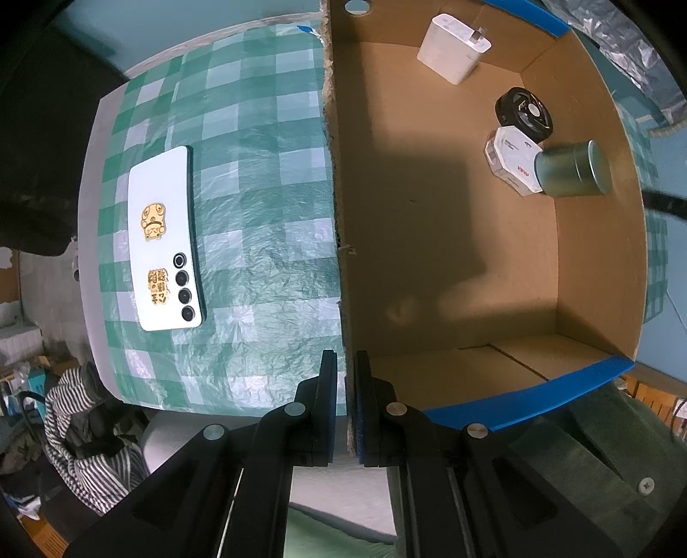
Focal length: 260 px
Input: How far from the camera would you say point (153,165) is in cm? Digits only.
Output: 17.9
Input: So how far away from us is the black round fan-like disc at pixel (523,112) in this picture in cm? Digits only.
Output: 15.6
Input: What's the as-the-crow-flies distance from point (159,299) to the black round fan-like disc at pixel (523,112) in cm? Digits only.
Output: 37.2
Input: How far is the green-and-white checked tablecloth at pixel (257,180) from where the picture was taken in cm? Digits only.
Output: 19.0
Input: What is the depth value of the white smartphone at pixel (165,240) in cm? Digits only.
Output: 18.8
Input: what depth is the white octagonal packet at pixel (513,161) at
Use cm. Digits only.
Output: 16.9
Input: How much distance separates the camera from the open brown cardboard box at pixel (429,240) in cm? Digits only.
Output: 19.6
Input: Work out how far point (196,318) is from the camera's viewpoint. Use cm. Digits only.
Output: 19.7
